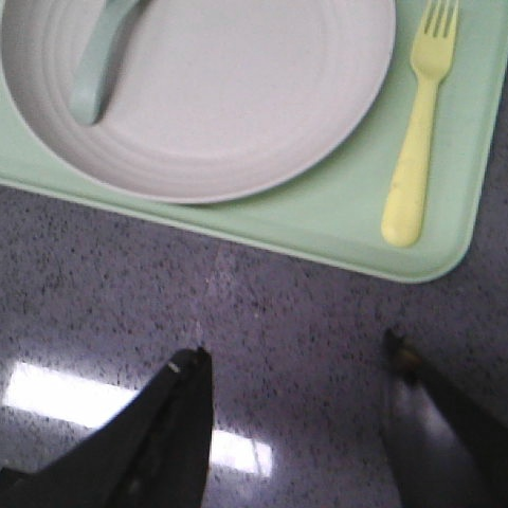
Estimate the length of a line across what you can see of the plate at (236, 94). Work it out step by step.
Actual span ≈ 19.5 cm
Edge pixels: (14, 101), (372, 101)
Span in the image = 372 - 14 = 358 px
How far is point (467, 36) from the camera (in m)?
0.324
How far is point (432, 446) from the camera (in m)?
0.081
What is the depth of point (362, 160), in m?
0.307
